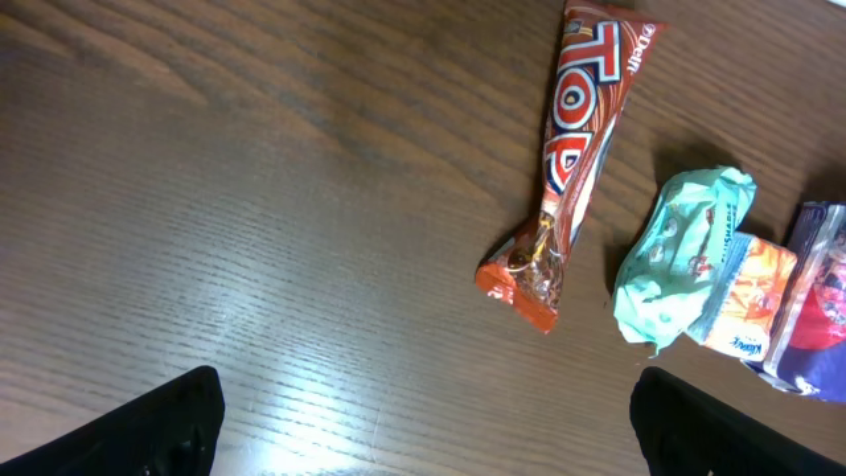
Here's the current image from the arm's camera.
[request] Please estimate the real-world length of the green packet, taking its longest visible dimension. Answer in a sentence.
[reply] The estimated length of the green packet is 0.109 meters.
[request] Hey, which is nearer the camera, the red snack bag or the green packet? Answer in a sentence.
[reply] Between the red snack bag and the green packet, the one that comes first in depth is the red snack bag.
